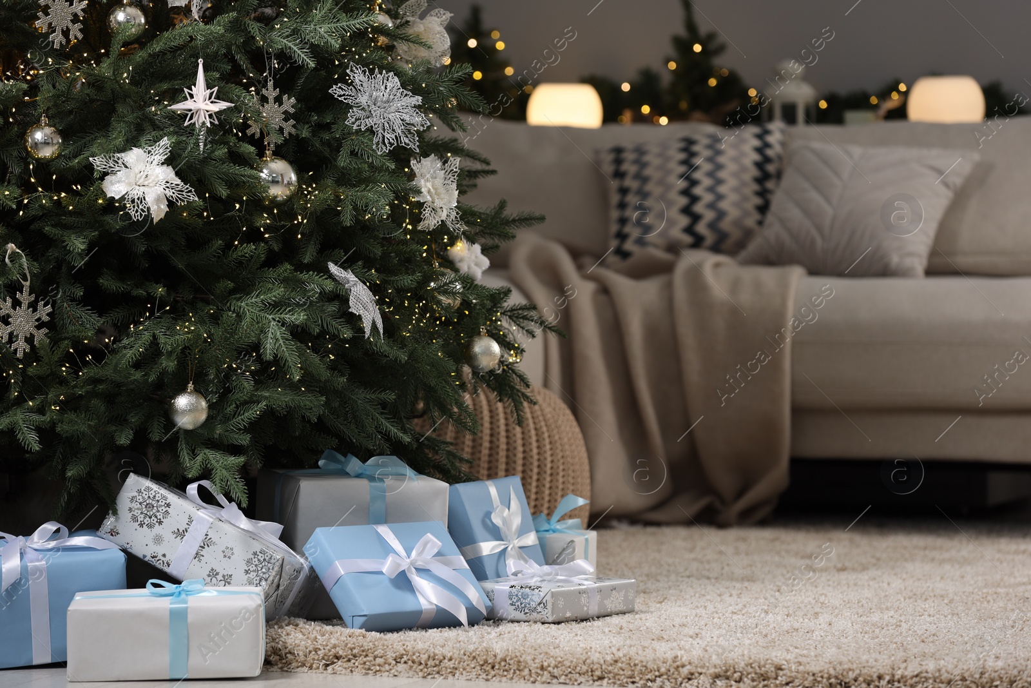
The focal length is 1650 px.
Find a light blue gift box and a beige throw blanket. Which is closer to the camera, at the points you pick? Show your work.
Light blue gift box: at (397, 577), depth: about 206.9 cm
Beige throw blanket: at (670, 378), depth: about 305.9 cm
Depths: 206.9 < 305.9
Answer: light blue gift box
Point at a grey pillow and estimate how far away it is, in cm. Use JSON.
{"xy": [859, 209], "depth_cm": 326.8}
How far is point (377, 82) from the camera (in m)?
2.179
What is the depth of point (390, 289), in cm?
223.5
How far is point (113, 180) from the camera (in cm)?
204.0
